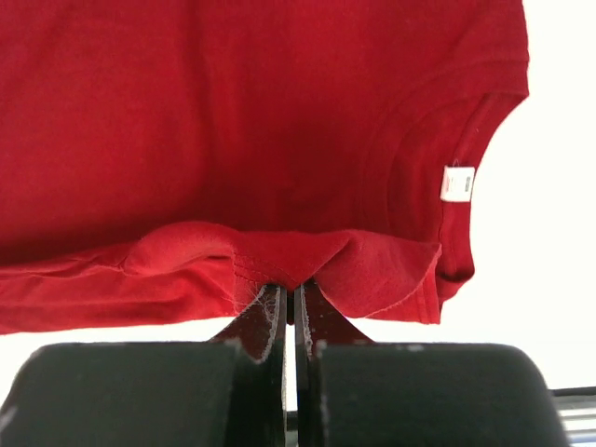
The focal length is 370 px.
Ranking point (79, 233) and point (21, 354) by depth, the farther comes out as point (21, 354).
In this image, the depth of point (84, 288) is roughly 28.4 centimeters.
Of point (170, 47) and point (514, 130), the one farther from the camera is point (514, 130).
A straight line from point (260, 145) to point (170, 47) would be 8.1 centimeters long.
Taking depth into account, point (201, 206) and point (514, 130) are 23.6 centimeters apart.
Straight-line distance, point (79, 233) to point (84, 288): 4.5 centimeters.
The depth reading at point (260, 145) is 25.3 centimeters.
